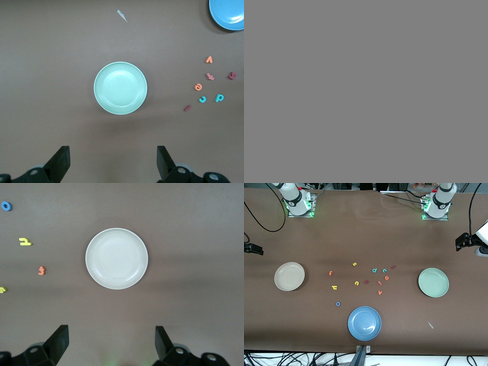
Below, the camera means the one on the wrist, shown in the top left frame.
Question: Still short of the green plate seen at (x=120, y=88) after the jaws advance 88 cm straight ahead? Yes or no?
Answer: No

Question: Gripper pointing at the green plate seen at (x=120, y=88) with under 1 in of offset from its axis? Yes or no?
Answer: No

